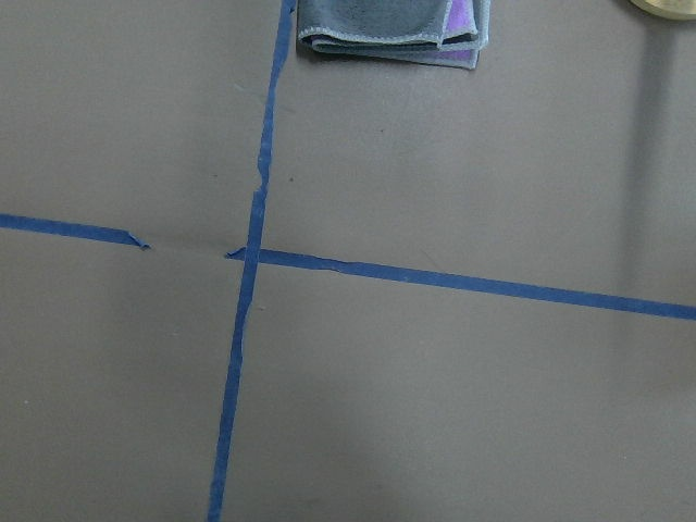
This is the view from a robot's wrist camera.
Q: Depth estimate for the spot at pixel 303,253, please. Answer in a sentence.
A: The depth is 364 mm.
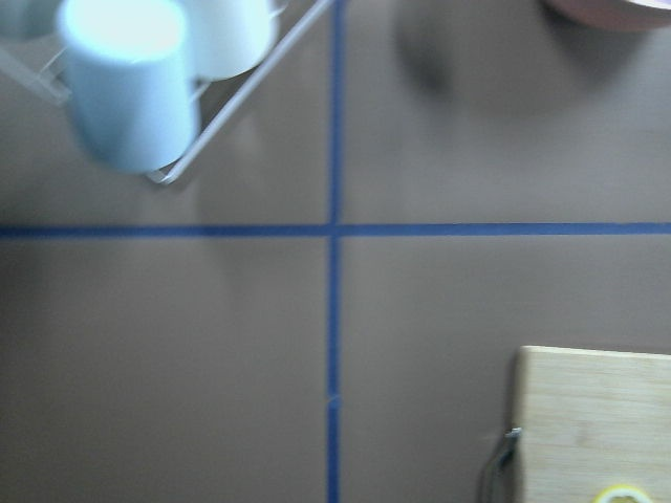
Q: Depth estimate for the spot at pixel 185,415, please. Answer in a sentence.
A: The depth is 386 mm.
